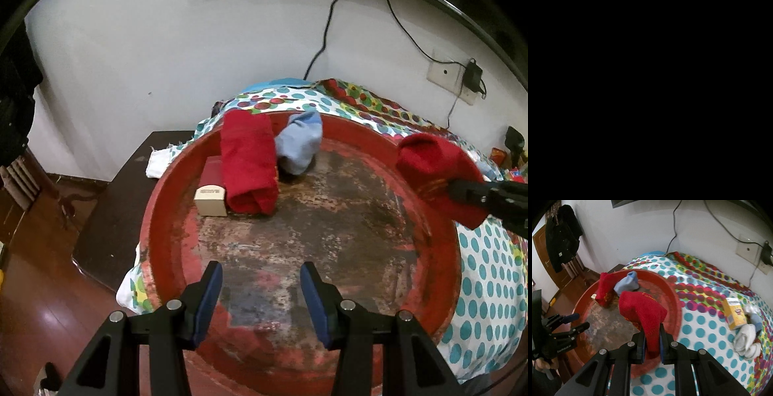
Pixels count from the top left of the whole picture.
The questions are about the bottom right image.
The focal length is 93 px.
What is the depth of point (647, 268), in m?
0.323
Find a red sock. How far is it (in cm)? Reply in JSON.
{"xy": [643, 308], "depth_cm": 9.9}
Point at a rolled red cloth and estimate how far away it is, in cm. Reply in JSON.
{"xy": [604, 287], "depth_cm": 23.5}
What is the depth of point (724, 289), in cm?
23.5
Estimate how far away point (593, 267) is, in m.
1.419
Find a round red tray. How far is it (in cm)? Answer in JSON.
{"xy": [672, 296], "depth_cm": 21.8}
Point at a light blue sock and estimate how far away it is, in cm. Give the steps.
Pixel: (627, 283)
Edges: (613, 288), (638, 279)
Size in the image = sqrt((638 - 613)^2 + (288 - 279)^2) = 27 px
True size: about 7.5 cm
Depth = focal length * true size / size in the image = 93 * 7.5 / 27 = 25.8 cm
